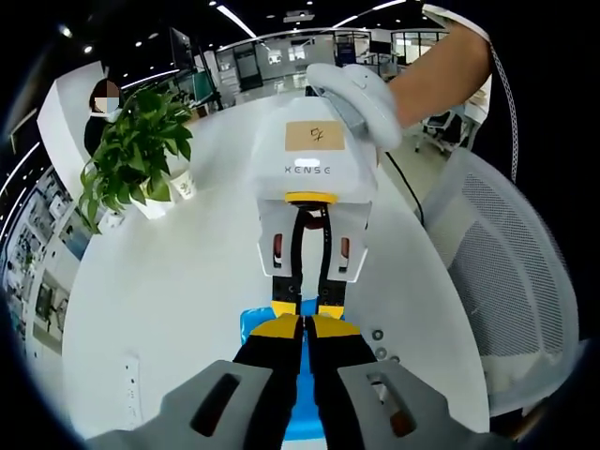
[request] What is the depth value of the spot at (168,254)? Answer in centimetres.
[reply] 36.7
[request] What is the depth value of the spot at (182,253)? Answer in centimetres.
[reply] 36.3
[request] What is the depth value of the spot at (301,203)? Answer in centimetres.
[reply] 9.9
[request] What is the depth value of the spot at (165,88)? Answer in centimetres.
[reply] 377.5
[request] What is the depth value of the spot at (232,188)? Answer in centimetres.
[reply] 48.3
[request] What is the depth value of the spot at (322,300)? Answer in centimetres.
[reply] 14.9
